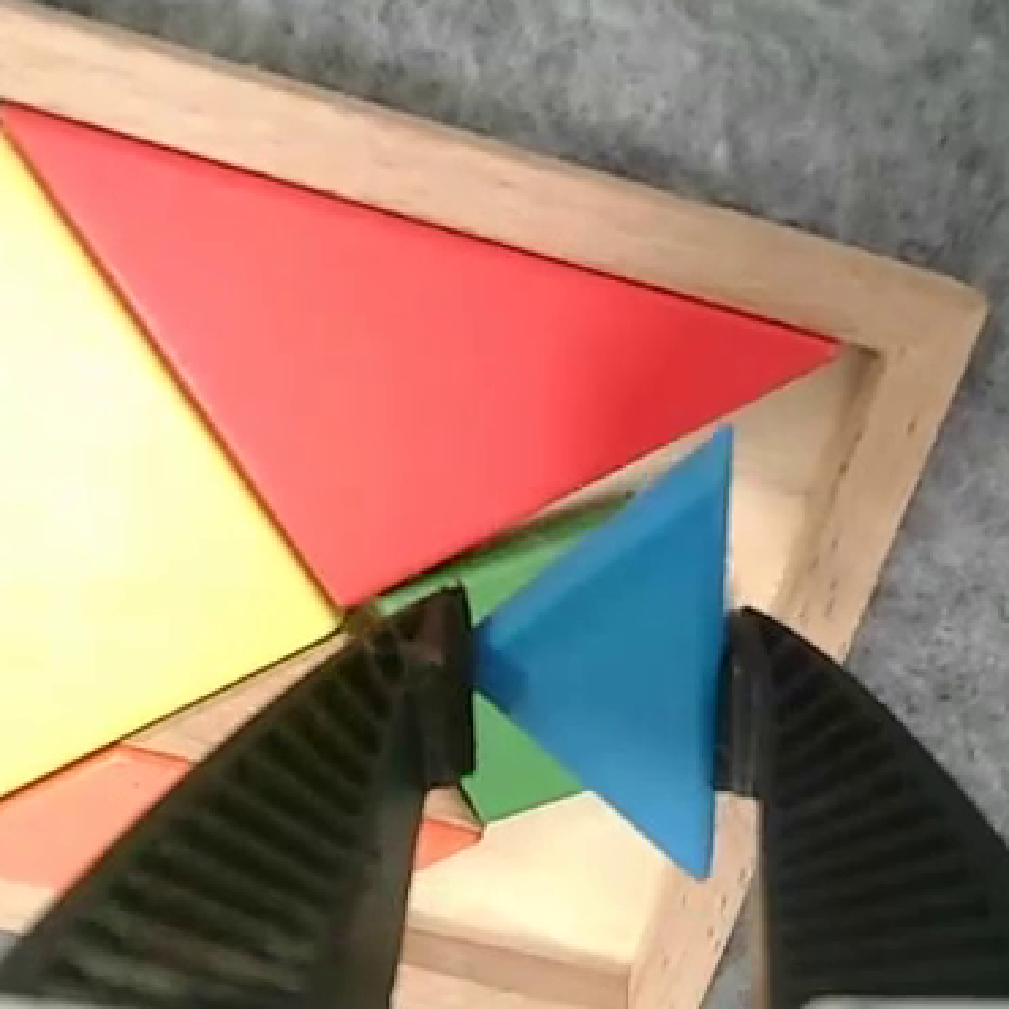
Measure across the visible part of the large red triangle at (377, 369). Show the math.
True span ≈ 4.8 cm
Opposite edges: (318, 578), (420, 220)
Span in the image = √((420 - 318)² + (578 - 220)²) = 372 px
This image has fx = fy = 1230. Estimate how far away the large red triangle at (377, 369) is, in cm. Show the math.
Distance = focal length × true span / span in the image = 1230 × 4.8 / 372 = 15.9 cm
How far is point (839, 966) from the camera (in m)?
0.081
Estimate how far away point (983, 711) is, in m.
0.170
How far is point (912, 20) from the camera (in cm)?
14.2
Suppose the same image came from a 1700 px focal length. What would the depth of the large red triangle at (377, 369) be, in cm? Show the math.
Distance = focal length × true span / span in the image = 1700 × 4.8 / 372 = 21.9 cm
